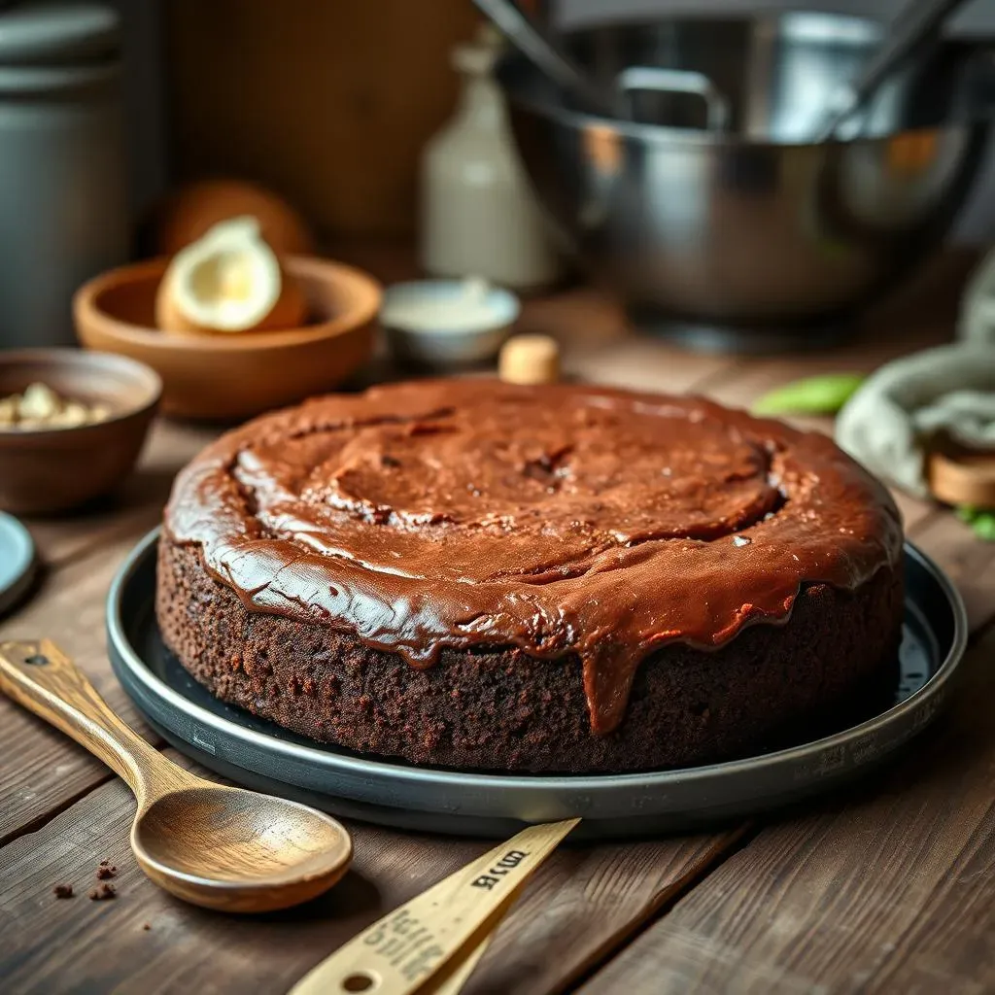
[request] What's the camera depth reading for the round metal cake pan?
[reply] 682 millimetres.
[request] Who is nearer to the camera, the wooden bowl at (x=243, y=355) or the chocolate cake?
[reply] The chocolate cake.
[request] Find which of point (x=592, y=255) and point (x=53, y=852) lies farther from the camera.
[reply] Point (x=592, y=255).
[request] What's the range from the camera to point (x=933, y=95)?
[reply] 1125 millimetres.
[request] how far away is the wooden spoon bowl at (x=239, y=847) from the camera in this shot
[reply] 683 millimetres.
[request] Can you measure the round metal cake pan at (x=525, y=793) to the wooden bowl at (x=243, y=355)?
[reply] 349 millimetres.
